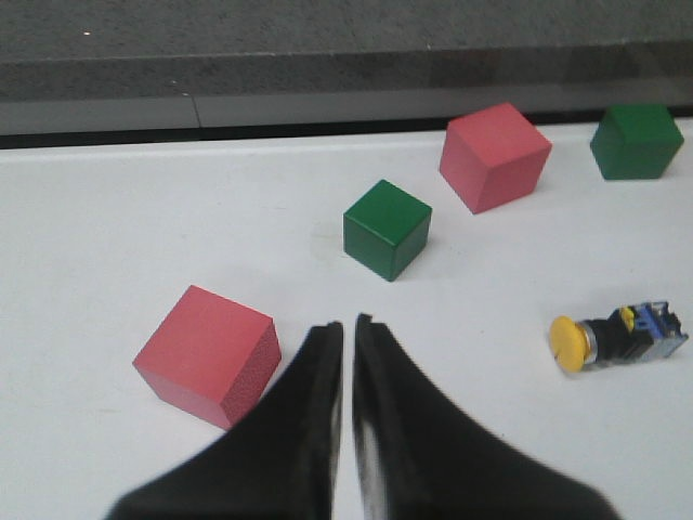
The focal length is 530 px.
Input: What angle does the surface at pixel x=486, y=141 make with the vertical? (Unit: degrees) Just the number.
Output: 89
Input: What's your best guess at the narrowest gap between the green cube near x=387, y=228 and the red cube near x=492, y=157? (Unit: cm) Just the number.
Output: 5.4
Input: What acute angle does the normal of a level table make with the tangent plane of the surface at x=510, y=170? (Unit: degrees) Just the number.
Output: 0
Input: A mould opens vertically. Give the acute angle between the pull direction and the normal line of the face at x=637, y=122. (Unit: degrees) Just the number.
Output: 2
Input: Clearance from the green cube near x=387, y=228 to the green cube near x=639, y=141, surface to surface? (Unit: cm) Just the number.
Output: 17.9
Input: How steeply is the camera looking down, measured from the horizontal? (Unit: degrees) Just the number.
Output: 55
